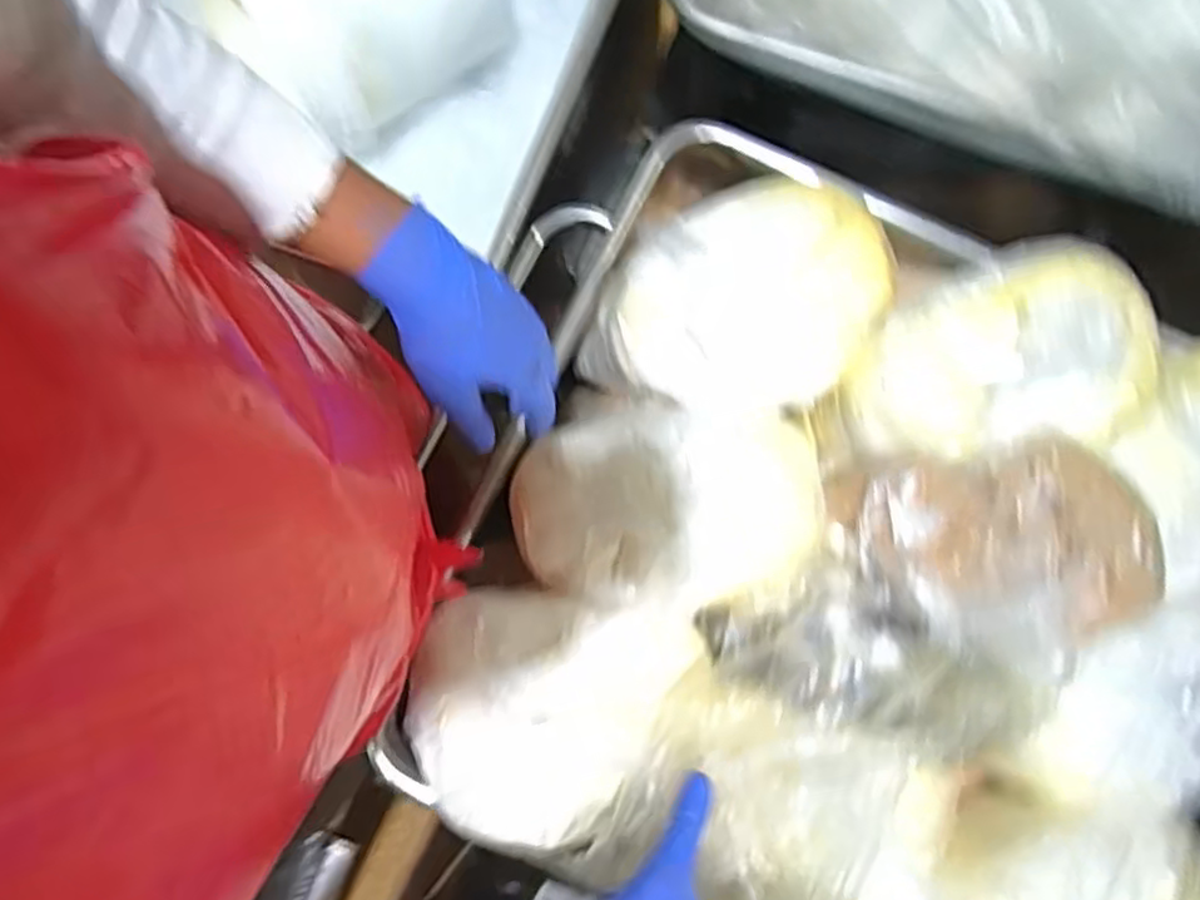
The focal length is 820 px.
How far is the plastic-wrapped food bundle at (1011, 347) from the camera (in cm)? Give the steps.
Endpoints: (821, 421), (1155, 389)
Real size ≈ 27.3 cm
Apparent size = sqrt((1155 - 821)^2 + (421 - 389)^2) = 336 px
Depth = focal length * real size / apparent size = 820 * 27.3 / 336 = 66.6 cm
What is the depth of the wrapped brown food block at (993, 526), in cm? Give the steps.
Endpoints: (863, 553), (1155, 519)
Real size ≈ 23.0 cm
Apparent size = sqrt((1155 - 863)^2 + (553 - 519)^2) = 294 px
Depth = focal length * real size / apparent size = 820 * 23.0 / 294 = 64.1 cm
